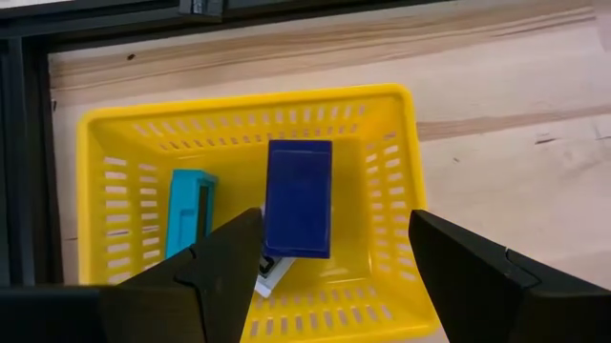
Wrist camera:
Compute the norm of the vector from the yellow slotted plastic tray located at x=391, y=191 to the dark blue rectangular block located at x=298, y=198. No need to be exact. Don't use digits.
five centimetres
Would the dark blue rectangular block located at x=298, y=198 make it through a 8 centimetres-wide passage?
yes
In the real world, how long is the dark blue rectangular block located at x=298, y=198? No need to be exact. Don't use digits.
six centimetres
